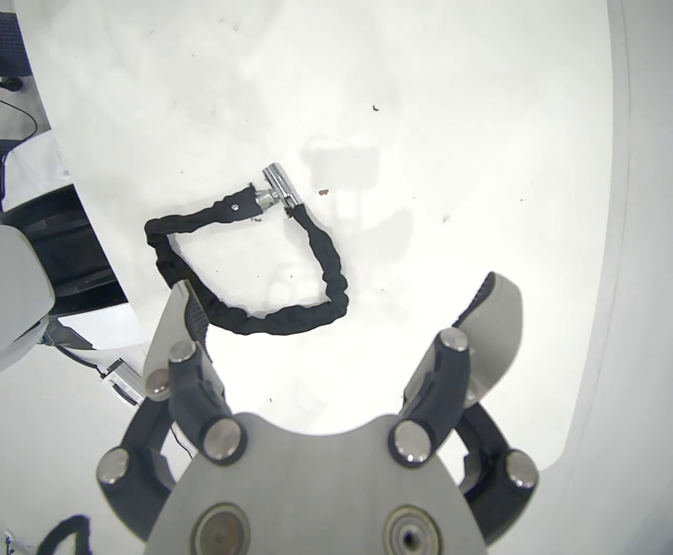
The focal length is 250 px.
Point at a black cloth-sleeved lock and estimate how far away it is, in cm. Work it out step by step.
Location: (248, 203)
Edges: (220, 200), (281, 335)
Span in pixels = √((281 - 220)² + (335 - 200)²) = 148 px
Real span ≈ 17.1 cm
Distance from the camera = focal length × real span / span in pixels = 250 × 17.1 / 148 = 28.9 cm
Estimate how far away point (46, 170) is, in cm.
54.7
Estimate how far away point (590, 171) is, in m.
0.24
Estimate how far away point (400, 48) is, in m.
0.22
